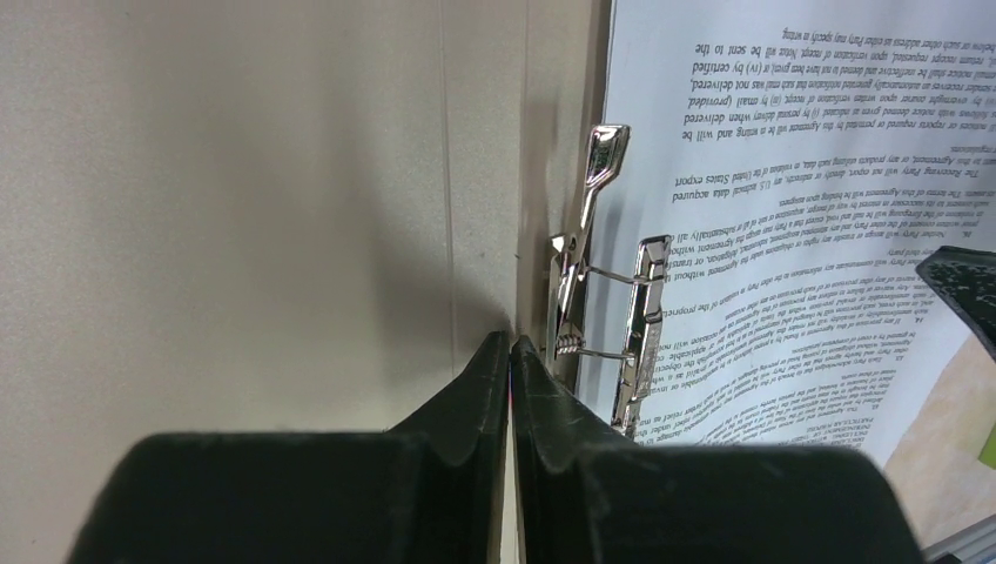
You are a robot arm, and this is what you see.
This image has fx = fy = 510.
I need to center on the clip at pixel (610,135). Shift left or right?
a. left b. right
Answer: b. right
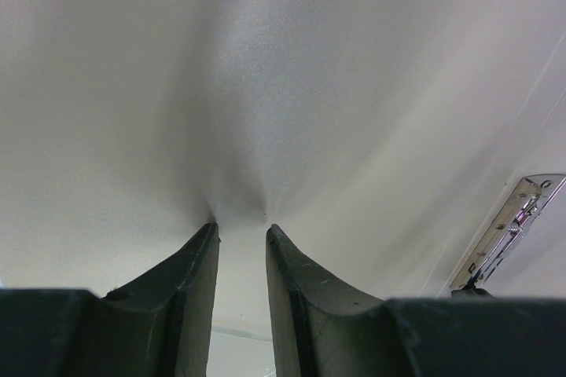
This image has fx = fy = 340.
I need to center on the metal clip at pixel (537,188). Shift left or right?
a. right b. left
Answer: a. right
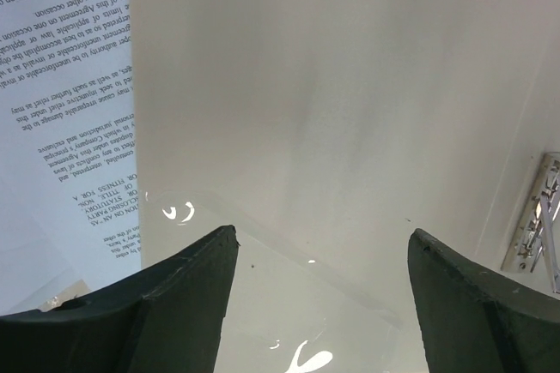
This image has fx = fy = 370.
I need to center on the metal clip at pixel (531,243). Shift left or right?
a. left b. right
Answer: b. right
